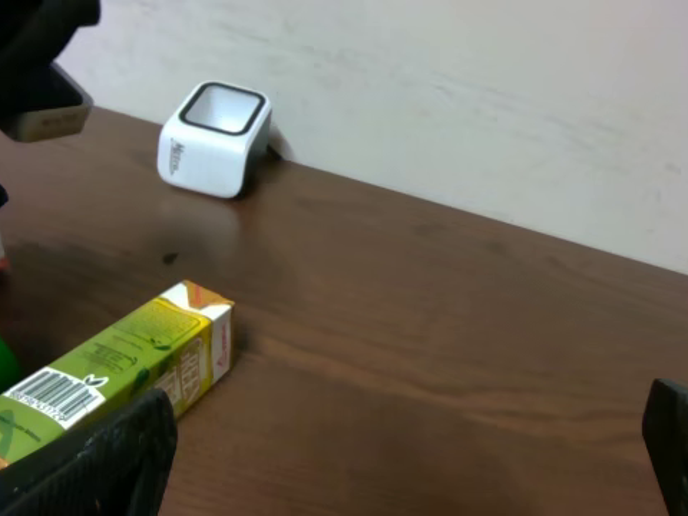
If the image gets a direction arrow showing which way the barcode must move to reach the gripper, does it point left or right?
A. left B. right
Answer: B. right
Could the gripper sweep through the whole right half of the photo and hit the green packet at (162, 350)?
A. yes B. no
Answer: B. no
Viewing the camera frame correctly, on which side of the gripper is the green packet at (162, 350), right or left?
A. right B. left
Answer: B. left
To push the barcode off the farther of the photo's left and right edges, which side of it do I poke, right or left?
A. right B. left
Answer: B. left
